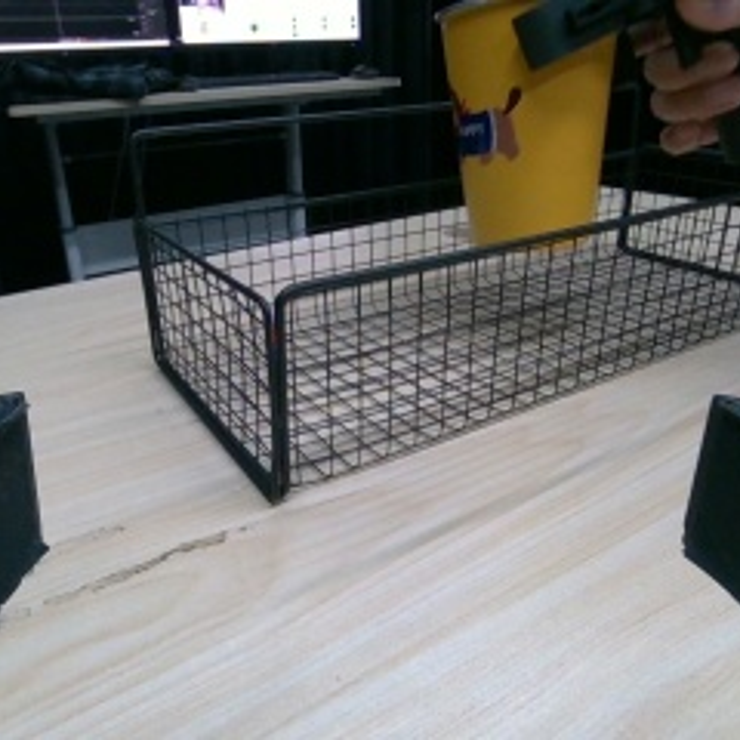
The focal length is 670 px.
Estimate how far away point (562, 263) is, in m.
0.484
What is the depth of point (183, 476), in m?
0.257
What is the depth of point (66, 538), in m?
0.225
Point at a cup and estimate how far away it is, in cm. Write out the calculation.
Position in the image: (531, 115)
Opposite edges: (456, 126), (608, 102)
Apparent size = √((608 − 456)² + (126 − 102)²) = 154 px
True size ≈ 6.9 cm
Depth = focal length × true size ÷ apparent size = 670 × 6.9 ÷ 154 = 30.0 cm
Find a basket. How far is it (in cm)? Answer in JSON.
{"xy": [359, 334], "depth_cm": 37.5}
